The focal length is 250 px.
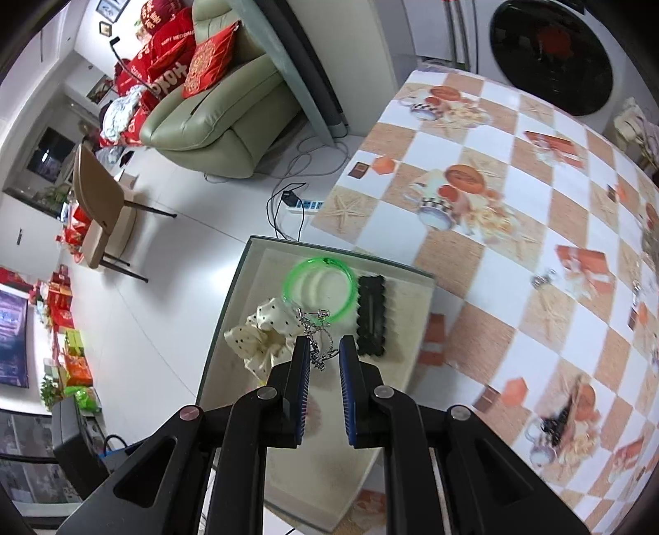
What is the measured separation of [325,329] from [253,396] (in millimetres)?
190

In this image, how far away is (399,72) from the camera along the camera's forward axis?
0.618 m

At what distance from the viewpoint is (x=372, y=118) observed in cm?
87.5

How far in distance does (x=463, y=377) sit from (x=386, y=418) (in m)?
0.189

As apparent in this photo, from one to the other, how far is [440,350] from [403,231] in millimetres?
132

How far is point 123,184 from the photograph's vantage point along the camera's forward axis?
1804 mm

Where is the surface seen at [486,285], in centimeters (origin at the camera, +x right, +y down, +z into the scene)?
(16.5, 0.4, 21.9)

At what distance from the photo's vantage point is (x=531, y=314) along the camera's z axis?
7.56 inches

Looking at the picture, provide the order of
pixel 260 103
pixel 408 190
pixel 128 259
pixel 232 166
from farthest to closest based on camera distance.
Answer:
pixel 128 259
pixel 232 166
pixel 260 103
pixel 408 190

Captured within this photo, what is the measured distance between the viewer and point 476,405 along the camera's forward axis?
19.2 cm

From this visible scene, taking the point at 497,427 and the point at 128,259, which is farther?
the point at 128,259

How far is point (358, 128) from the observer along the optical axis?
3.201ft

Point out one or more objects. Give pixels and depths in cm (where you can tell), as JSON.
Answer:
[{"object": "thin silver chain", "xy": [317, 341]}, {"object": "orange-and-white checked cloth", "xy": [514, 214], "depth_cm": 22.0}, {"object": "sofa", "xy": [214, 119], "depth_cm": 63.0}, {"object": "chair", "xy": [103, 205]}]

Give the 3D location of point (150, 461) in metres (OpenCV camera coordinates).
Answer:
(-0.044, 0.046, 0.040)

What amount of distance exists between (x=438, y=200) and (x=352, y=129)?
95.4 cm

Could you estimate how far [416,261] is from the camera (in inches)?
9.89

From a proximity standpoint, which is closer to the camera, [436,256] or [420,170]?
[436,256]

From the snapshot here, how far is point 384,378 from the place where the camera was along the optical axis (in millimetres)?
230
